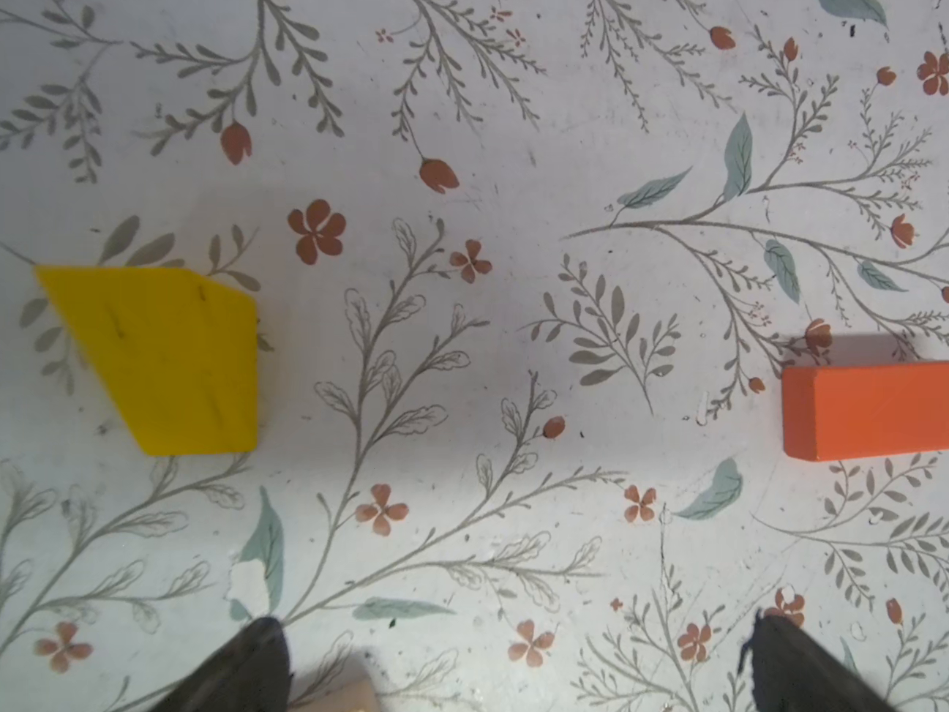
> If the yellow block at (160, 361) were moved to exactly where the orange block at (866, 409) is, would it look bigger in the photo?
no
> First claim: the yellow block at (160, 361) is nearer the camera than the orange block at (866, 409). Second claim: the orange block at (866, 409) is nearer the camera than the yellow block at (160, 361). Which is false, the first claim or the second claim?
the second claim
> If a scanner read the photo column by column starting from the left, which would it reach first: the orange block at (866, 409) or the yellow block at (160, 361)?
the yellow block
> With a horizontal ruler's zero at the left edge of the photo, which has the larger reading, the yellow block at (160, 361) or the orange block at (866, 409)?
the orange block
